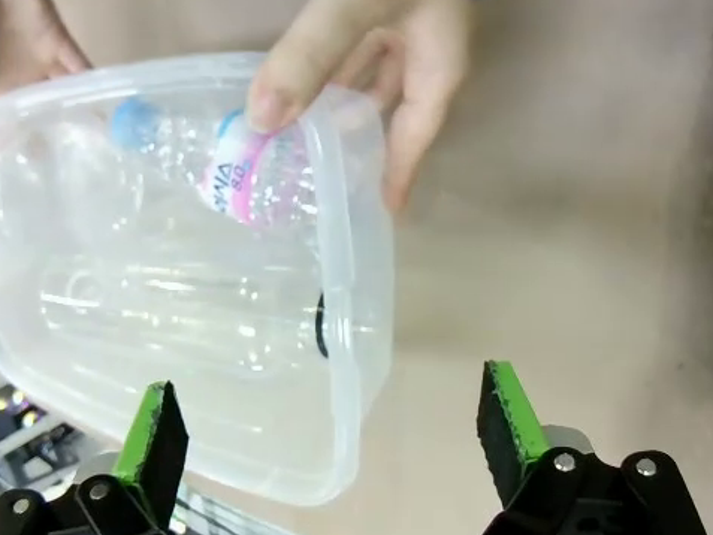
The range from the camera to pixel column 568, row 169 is 318 millimeters.
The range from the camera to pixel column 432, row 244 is 376 millimeters.
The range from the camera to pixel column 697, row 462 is 327 millimeters.
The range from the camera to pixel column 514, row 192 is 338 millimeters.
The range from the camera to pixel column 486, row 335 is 377 millimeters.
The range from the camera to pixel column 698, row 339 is 307 millimeters.
